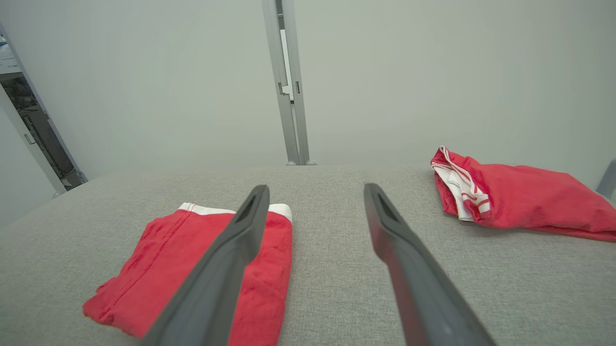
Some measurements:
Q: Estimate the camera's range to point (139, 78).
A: 773 millimeters
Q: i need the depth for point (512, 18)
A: 545 millimeters
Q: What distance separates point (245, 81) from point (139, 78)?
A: 373 millimeters
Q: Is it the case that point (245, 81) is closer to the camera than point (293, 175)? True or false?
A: false
